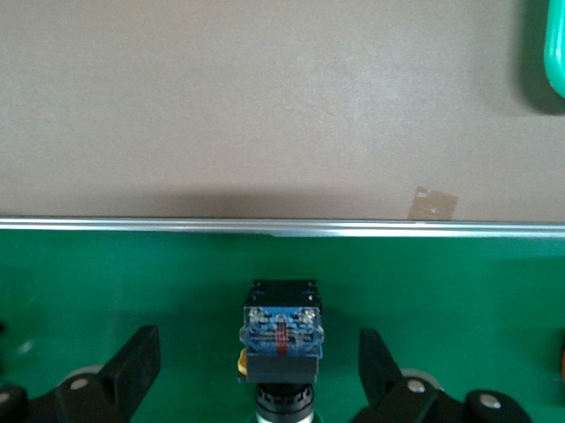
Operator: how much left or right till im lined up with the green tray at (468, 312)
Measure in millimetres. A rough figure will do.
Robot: 115 millimeters right
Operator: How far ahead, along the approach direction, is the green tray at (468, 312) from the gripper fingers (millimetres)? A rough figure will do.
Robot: about 27 millimeters
